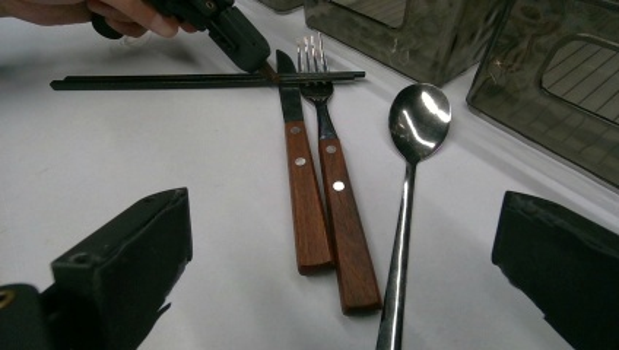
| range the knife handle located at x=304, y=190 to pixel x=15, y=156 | 7.7 in |
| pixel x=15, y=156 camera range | 8.1 in |
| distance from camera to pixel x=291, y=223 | 6.3 in |
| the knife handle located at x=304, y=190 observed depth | 6.3 in |
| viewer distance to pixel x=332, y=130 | 7.6 in |
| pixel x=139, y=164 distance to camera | 7.6 in |
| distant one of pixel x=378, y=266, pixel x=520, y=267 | Pixel x=378, y=266 |
